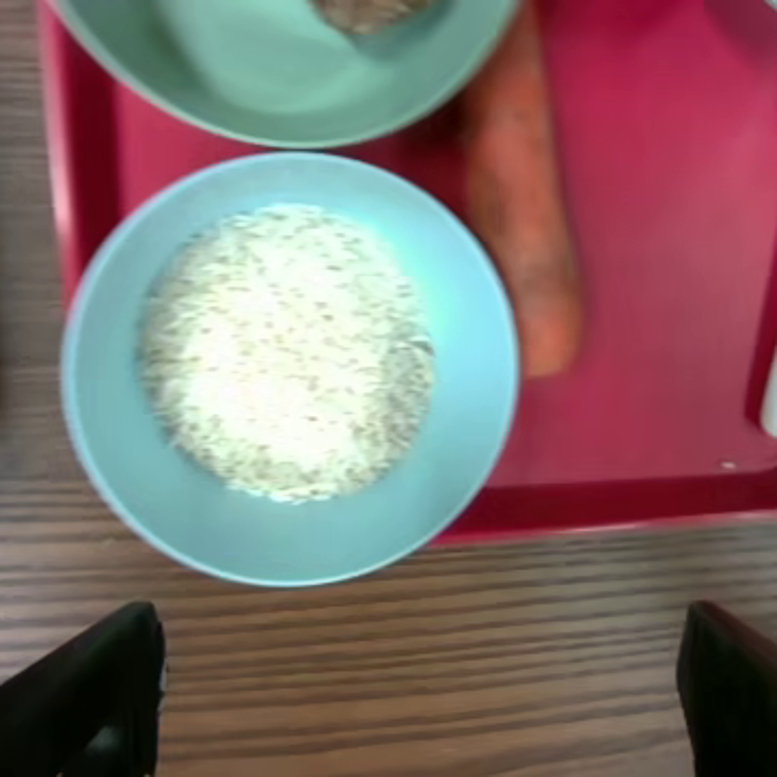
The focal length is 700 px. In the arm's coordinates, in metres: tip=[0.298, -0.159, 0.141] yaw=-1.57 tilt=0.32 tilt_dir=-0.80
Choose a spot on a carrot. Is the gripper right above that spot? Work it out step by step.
Carrot: at (516, 206)
Where the gripper would land: (328, 400)
Offset right in the picture ≈ 0.054 m
Offset up in the picture ≈ 0.060 m
Picture right, in the arm's axes = (cos(yaw), sin(yaw)) = (cos(-1.57), sin(-1.57)) = (0.001, -1.000)
Picture up, in the arm's axes = (-sin(yaw), cos(yaw)) = (1.000, 0.001)
Move = offset right × picture right + offset up × picture up = 0.054 × (0.001, -1.000) + 0.060 × (1.000, 0.001) = (0.060, -0.054) m
New position = tip + move = (0.298, -0.159) + (0.060, -0.054) = (0.358, -0.213) m
Length of the move = √(0.060² + (-0.054)²) = 0.081 m
Lined up (within 0.02 m)? 0.081 ≥ 0.02, so no
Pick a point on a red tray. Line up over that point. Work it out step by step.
Red tray: at (639, 450)
Where the gripper would land: (328, 400)
Offset right in the picture ≈ 0.122 m
Offset up in the picture ≈ -0.030 m
Picture right, in the arm's axes = (cos(yaw), sin(yaw)) = (cos(-1.57), sin(-1.57)) = (0.001, -1.000)
Picture up, in the arm's axes = (-sin(yaw), cos(yaw)) = (1.000, 0.001)
Move = offset right × picture right + offset up × picture up = 0.122 × (0.001, -1.000) + (-0.030) × (1.000, 0.001) = (-0.030, -0.122) m
New position = tip + move = (0.298, -0.159) + (-0.030, -0.122) = (0.268, -0.281) m
Length of the move = √((-0.030)² + (-0.122)²) = 0.126 m
Already lined up (within 0.02 m)? 0.126 ≥ 0.02, so no
